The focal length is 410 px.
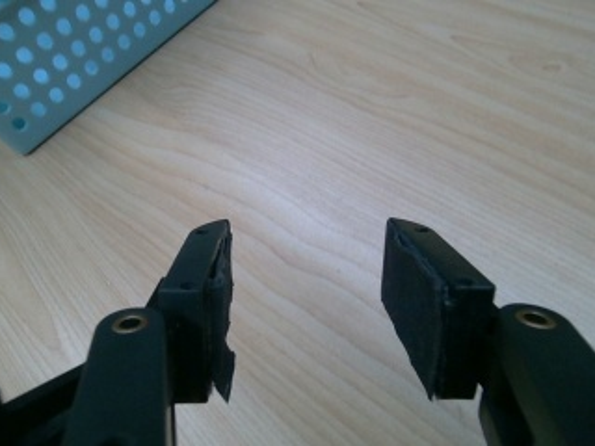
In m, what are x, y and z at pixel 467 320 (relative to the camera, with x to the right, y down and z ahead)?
(0.030, 0.017, 0.072)

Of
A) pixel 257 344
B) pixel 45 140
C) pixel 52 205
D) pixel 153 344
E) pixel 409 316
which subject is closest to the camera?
pixel 153 344

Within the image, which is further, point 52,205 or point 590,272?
point 52,205

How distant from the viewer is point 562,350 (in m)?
0.063

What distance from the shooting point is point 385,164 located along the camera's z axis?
22.5cm

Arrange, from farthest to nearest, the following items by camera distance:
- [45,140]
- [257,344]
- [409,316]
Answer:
1. [45,140]
2. [257,344]
3. [409,316]

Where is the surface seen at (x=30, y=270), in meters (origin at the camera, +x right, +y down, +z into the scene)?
(-0.150, 0.027, 0.217)

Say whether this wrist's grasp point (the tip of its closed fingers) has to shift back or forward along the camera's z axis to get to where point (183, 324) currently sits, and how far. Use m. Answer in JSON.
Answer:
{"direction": "back", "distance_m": 0.042}

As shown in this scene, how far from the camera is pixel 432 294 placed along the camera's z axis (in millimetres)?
76

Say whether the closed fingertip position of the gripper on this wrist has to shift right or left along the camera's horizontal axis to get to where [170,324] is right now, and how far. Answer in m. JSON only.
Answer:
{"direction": "left", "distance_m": 0.025}

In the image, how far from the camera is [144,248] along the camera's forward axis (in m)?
0.216

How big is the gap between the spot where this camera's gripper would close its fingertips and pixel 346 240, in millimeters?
94

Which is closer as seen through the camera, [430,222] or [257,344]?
[257,344]

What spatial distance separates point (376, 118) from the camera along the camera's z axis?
242mm

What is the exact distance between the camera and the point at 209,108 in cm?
26.3

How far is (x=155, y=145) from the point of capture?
0.253 m

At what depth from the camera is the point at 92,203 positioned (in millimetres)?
235

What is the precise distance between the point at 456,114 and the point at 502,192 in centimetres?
5.6

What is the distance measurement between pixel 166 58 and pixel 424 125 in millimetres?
193

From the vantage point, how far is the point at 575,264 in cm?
18.6

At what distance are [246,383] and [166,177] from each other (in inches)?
5.08

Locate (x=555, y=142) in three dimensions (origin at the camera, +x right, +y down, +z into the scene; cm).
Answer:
(13.5, -4.3, 21.9)

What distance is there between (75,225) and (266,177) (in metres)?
0.116

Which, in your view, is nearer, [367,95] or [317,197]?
[317,197]

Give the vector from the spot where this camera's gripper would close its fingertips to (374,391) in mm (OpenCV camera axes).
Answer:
(29, 63, 56)

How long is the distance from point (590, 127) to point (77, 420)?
26.1cm

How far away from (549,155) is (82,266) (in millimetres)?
254
